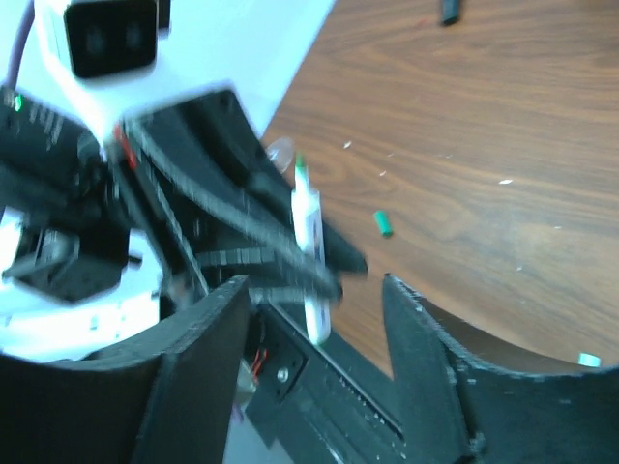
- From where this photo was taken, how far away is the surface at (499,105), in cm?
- 40cm.
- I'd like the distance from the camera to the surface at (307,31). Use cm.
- 70cm.
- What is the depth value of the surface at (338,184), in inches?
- 21in.
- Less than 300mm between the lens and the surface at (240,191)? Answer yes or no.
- Yes.
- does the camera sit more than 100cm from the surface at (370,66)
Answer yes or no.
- No.
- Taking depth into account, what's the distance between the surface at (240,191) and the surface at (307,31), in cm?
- 61cm.
